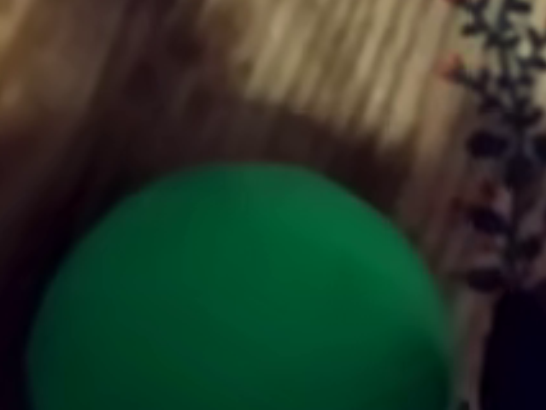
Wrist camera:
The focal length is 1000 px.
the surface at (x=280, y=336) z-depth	127 mm
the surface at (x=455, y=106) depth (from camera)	156 mm
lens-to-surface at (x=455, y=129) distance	156 mm
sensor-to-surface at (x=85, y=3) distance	146 mm
